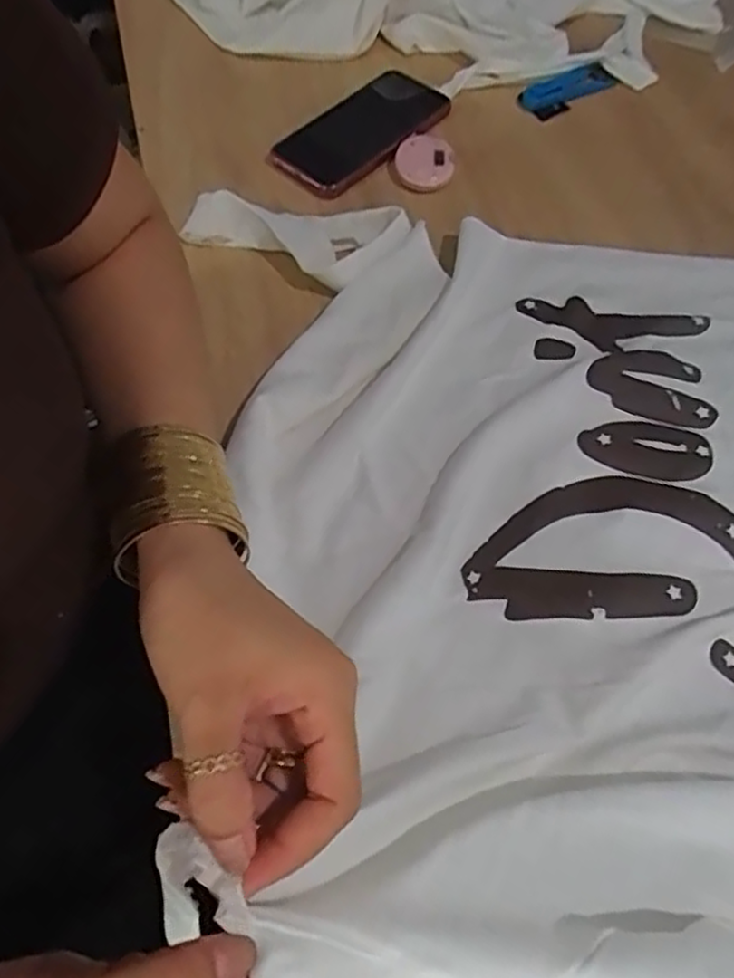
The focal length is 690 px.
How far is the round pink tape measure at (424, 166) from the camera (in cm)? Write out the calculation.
Edge pixels: (394, 162), (454, 163)
Actual span across the line of sight ≈ 5.1 cm
Apparent span = √((454 − 394)² + (163 − 162)²) = 60 px
Depth = focal length × actual span ÷ apparent span = 690 × 5.1 ÷ 60 = 58.6 cm
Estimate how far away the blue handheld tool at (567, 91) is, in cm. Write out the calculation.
Edge pixels: (523, 109), (603, 68)
Actual span across the line of sight ≈ 8.4 cm
Apparent span = √((603 − 523)² + (109 − 68)²) = 90 px
Depth = focal length × actual span ÷ apparent span = 690 × 8.4 ÷ 90 = 64.4 cm
